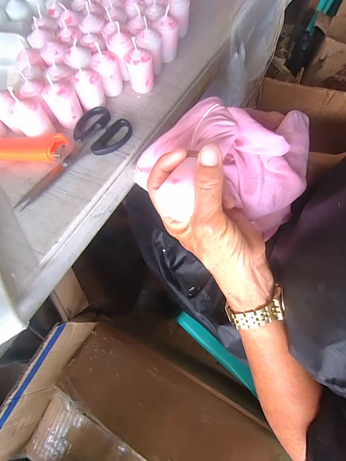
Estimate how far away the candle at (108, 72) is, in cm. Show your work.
Opposite edges: (94, 42), (120, 93)
Actual size parallel to the image plane ≈ 8.0 cm
Size in the image = sqrt((120 - 94)^2 + (93 - 42)^2) = 57 px
Focal length ≈ 210 px
Distance from the camera = focal length * actual size / size in the image = 210 * 8.0 / 57 = 29.5 cm
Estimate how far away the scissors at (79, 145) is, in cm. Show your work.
Opposite edges: (14, 206), (132, 131)
Actual size parallel to the image plane ≈ 18.1 cm
Size in the image = sqrt((132 - 14)^2 + (206 - 131)^2) = 140 px
Distance from the camera = focal length * actual size / size in the image = 210 * 18.1 / 140 = 27.2 cm
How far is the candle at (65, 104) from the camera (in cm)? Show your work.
Opposite edges: (46, 74), (78, 121)
Actual size parallel to the image plane ≈ 7.3 cm
Size in the image = sqrt((78 - 46)^2 + (121 - 74)^2) = 57 px
Distance from the camera = focal length * actual size / size in the image = 210 * 7.3 / 57 = 26.9 cm
